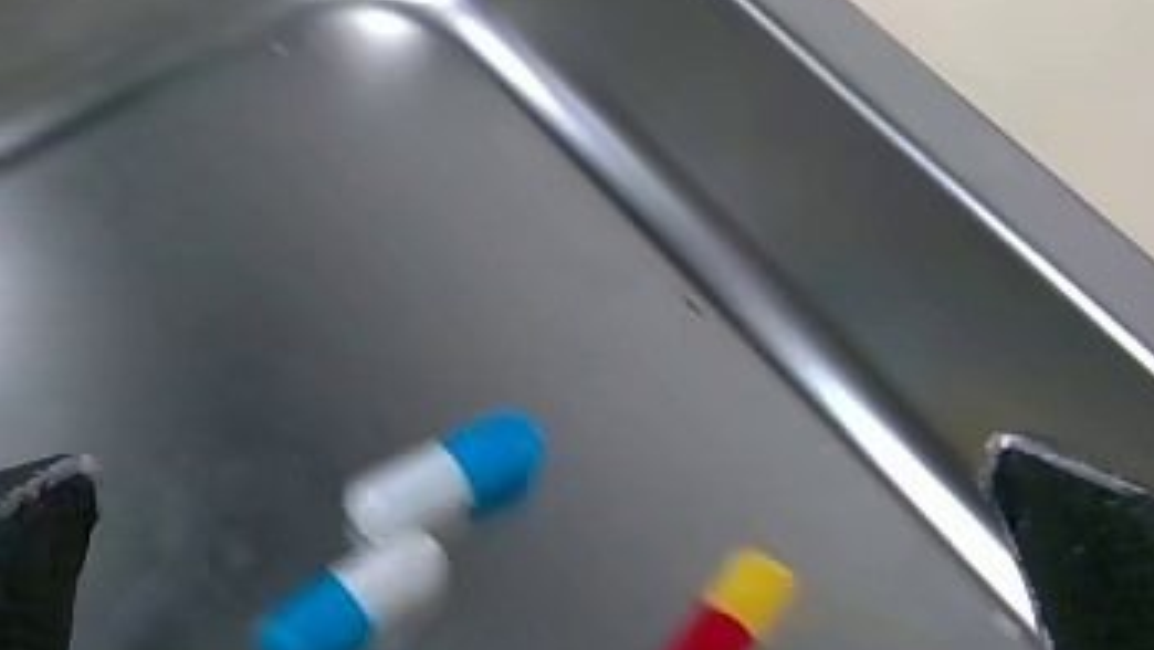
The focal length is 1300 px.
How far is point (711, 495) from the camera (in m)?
0.151
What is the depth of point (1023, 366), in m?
0.145
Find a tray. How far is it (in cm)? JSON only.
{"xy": [270, 111], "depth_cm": 18.1}
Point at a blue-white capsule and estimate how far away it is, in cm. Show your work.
Pixel: (475, 469)
Edge pixels: (354, 527), (540, 440)
Apparent span = √((540 − 354)² + (527 − 440)²) = 205 px
True span ≈ 2.4 cm
Depth = focal length × true span ÷ apparent span = 1300 × 2.4 ÷ 205 = 15.2 cm
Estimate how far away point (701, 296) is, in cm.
16.6
